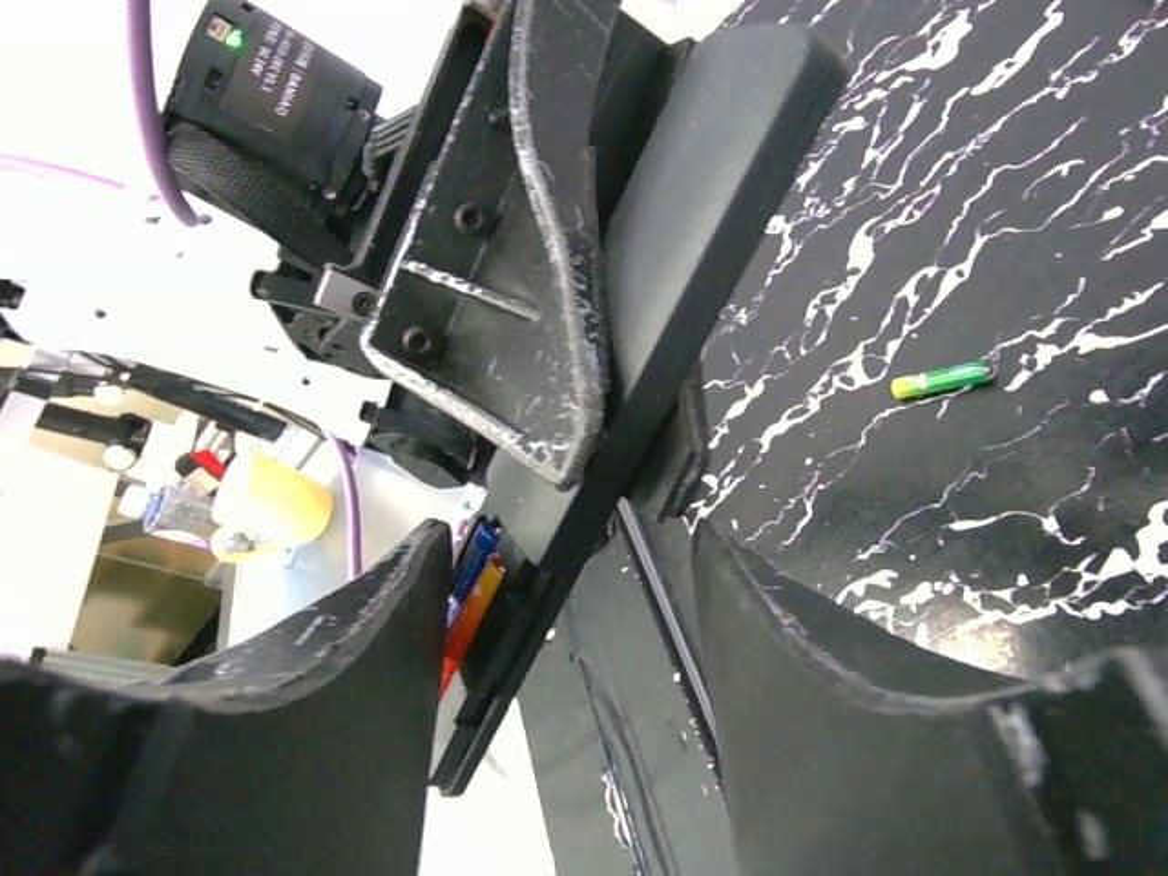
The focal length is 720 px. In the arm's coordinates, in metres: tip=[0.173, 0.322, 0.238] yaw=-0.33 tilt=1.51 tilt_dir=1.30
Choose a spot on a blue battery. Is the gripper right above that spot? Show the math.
Blue battery: at (484, 537)
Going straight down, the gripper lands at: (582, 538)
Error right in the picture: about -0.006 m
Error up in the picture: about -0.005 m
Picture right, in the arm's axes = (cos(yaw), sin(yaw)) = (cos(-0.33), sin(-0.33)) = (0.946, -0.324)
Picture up, in the arm's axes = (-sin(yaw), cos(yaw)) = (0.324, 0.946)
Move = error right * picture right + error up * picture up = -0.006 * (0.946, -0.324) + (-0.005) * (0.324, 0.946) = (-0.007, -0.003) m
Goal = tip + move = (0.173, 0.322) + (-0.007, -0.003) = (0.166, 0.319) m
Length of the move = sqrt((-0.007)^2 + (-0.003)^2) = 0.008 m
Lined up (within 0.02 m)? 0.008 < 0.02, so yes
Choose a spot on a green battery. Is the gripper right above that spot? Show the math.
Green battery: at (951, 378)
Going straight down, the gripper lands at: (582, 538)
Error right in the picture: about 0.039 m
Error up in the picture: about 0.146 m
Picture right, in the arm's axes = (cos(yaw), sin(yaw)) = (cos(-0.33), sin(-0.33)) = (0.946, -0.324)
Picture up, in the arm's axes = (-sin(yaw), cos(yaw)) = (0.324, 0.946)
Move = error right * picture right + error up * picture up = 0.039 * (0.946, -0.324) + 0.146 * (0.324, 0.946) = (0.084, 0.125) m
Goal = tip + move = (0.173, 0.322) + (0.084, 0.125) = (0.257, 0.447) m
Length of the move = sqrt(0.084^2 + 0.125^2) = 0.151 m
Lined up (within 0.02 m)? 0.151 >= 0.02, so no
